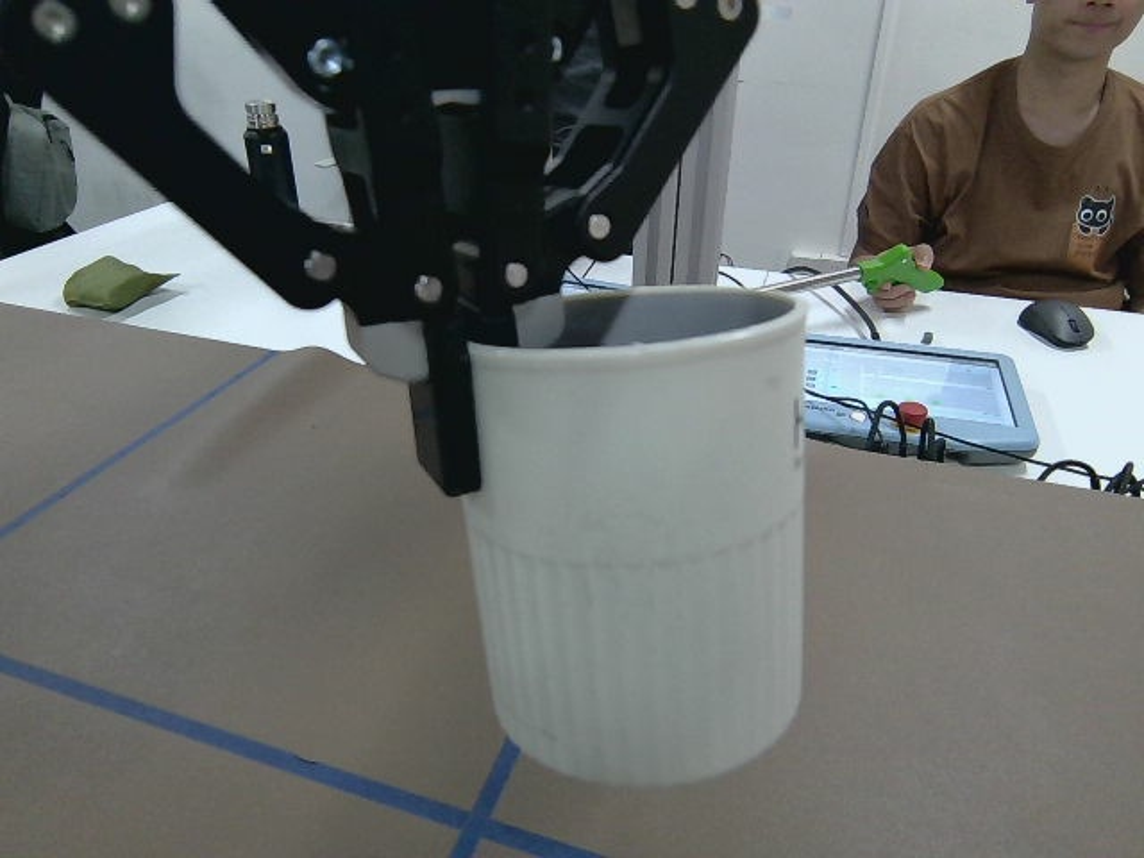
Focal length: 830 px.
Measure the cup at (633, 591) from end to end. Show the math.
Physical size ~ 12.0 cm
Opposite edges: (633, 290), (633, 783)
Size in pixels = 783 - 290 = 493 px
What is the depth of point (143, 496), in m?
0.606
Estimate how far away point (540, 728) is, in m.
0.193
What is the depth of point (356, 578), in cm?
53.1
